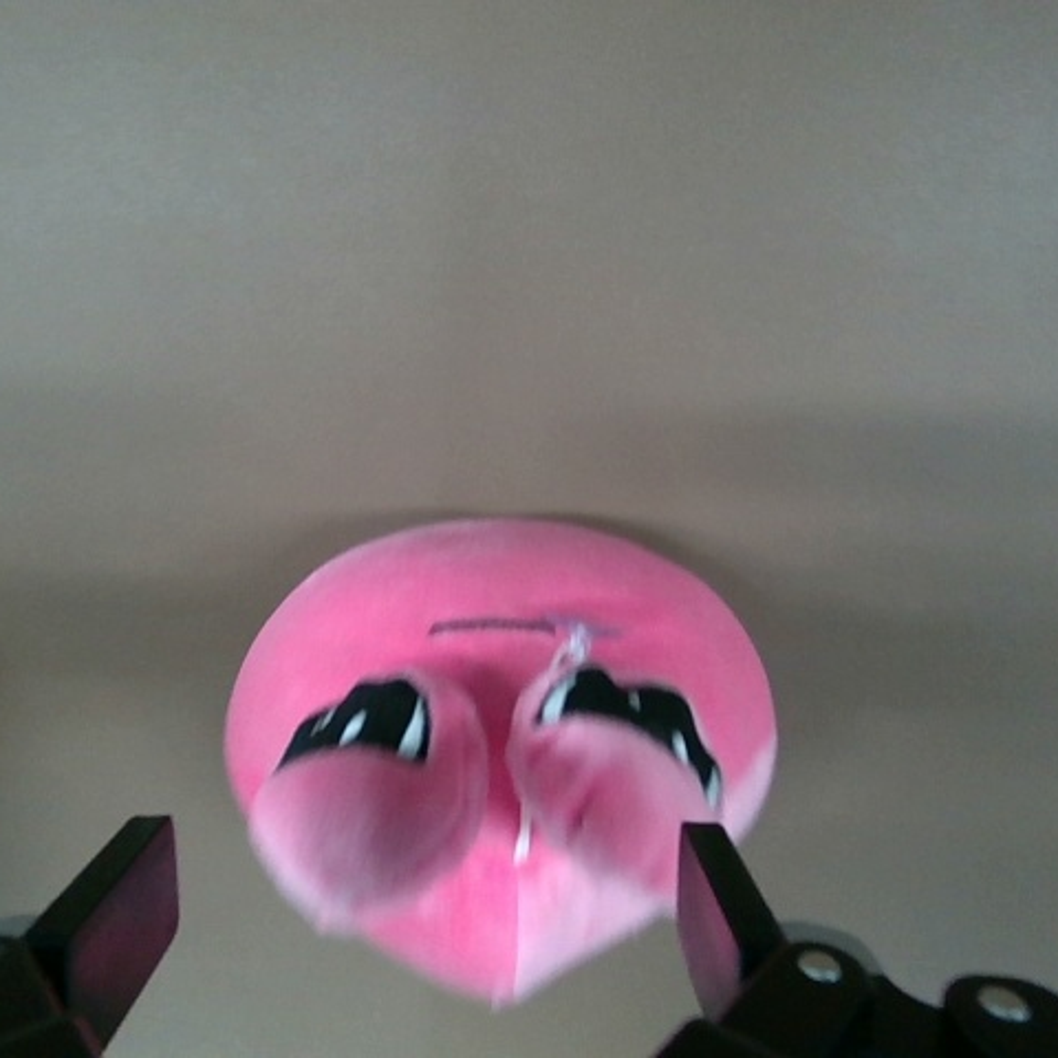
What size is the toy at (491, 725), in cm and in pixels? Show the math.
True size ≈ 16.1 cm
Endpoints: (384, 538), (615, 939)
Size in the image = √((615 − 384)² + (939 − 538)²) = 463 px
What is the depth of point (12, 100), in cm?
30.7
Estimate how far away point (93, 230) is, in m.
0.32
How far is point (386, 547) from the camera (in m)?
0.33
